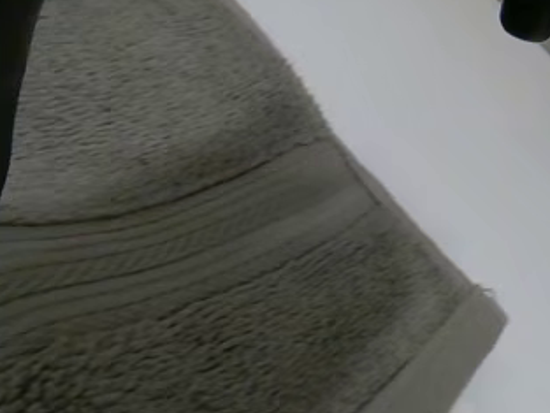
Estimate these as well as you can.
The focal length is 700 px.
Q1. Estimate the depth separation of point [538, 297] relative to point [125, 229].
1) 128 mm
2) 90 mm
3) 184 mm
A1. 1) 128 mm

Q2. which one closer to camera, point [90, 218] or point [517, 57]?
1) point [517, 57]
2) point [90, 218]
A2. 2) point [90, 218]

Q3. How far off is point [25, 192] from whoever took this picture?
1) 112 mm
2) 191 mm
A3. 2) 191 mm

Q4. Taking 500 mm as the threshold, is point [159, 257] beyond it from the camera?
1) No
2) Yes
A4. 1) No

